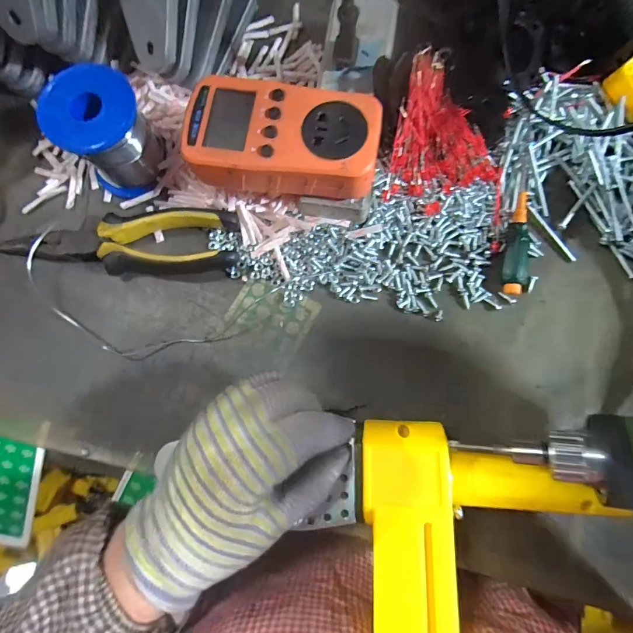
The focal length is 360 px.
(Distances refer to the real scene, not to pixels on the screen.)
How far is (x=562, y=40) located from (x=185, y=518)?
1.366 ft

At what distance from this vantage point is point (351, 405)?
10.04 inches

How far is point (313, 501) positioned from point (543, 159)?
0.297m

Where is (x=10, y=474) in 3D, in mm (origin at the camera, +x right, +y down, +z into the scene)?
(-222, 115, 263)

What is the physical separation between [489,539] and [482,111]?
307mm

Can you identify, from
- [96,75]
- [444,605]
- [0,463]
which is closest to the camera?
[444,605]

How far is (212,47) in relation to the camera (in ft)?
0.923

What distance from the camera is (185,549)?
0.175 m

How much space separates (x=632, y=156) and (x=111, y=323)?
413 millimetres

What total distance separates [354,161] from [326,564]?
10.19 inches

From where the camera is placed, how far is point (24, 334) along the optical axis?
26.4 centimetres

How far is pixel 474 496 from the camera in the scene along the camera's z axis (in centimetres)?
20.0

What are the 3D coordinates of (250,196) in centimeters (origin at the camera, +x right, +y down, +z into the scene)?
(-5.0, -9.1, 27.5)

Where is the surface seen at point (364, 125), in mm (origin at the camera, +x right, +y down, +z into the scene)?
(30, -118, 225)

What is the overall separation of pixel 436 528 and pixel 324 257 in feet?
0.611

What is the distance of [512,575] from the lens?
238 mm

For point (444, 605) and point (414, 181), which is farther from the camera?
point (414, 181)

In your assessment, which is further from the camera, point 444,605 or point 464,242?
point 464,242

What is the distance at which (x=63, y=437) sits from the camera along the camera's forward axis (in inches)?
10.03

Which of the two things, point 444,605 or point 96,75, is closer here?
point 444,605

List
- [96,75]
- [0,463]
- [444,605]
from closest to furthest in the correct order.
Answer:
[444,605]
[96,75]
[0,463]

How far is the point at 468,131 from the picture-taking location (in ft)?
0.887

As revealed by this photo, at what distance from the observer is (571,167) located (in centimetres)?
28.2
